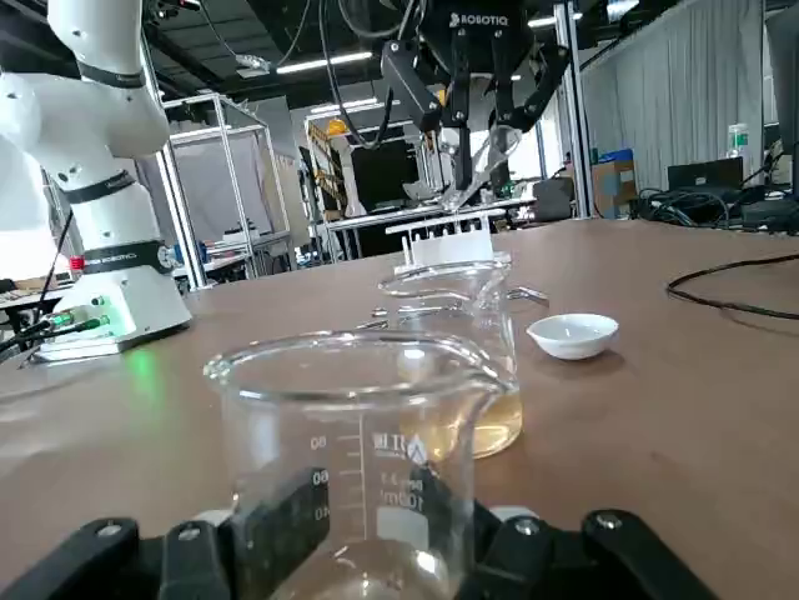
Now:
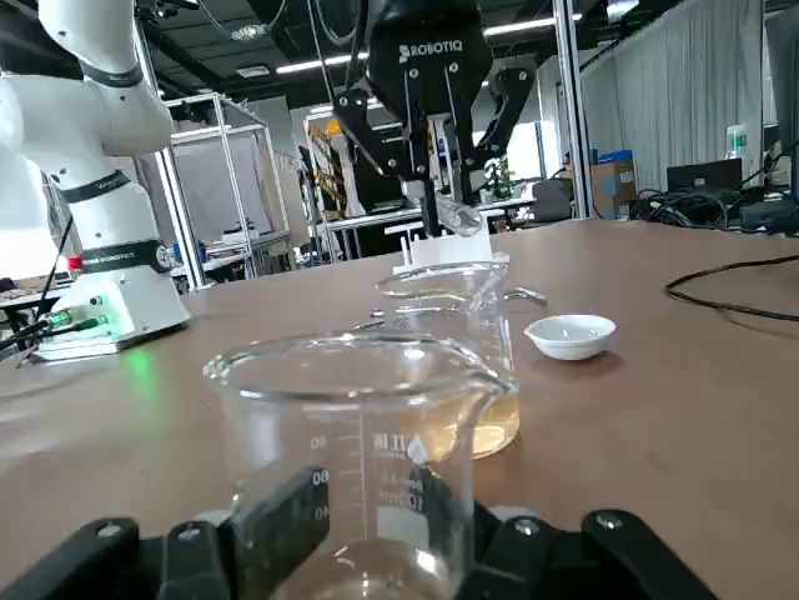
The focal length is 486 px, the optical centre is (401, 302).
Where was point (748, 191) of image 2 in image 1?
[749, 190]
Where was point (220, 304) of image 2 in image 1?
[221, 304]
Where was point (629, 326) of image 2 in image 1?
[632, 325]
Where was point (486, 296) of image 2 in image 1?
[489, 296]
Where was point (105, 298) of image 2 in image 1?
[107, 298]
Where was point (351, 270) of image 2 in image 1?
[352, 270]
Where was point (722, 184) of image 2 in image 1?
[723, 183]
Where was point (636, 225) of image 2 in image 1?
[636, 224]
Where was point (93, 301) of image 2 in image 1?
[94, 302]
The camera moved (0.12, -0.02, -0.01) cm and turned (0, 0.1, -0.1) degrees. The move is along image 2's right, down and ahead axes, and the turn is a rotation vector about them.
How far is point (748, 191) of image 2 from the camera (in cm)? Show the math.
Same point in image 1: (749, 190)
Lens distortion: small
Without the rotation = (749, 190) rotated by (0, -0.1, 0.1) degrees = (748, 191)
Disparity in x = 748 - 748 = 0 px, too small to triangulate
Estimated depth: about 104.5 cm
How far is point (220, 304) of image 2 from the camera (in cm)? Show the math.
Same point in image 1: (221, 304)
Lens distortion: small
Without the rotation = (221, 304) rotated by (0, -0.1, 0.1) degrees = (220, 304)
Disparity in x = 220 - 220 = 0 px, too small to triangulate
Estimated depth: about 101.2 cm
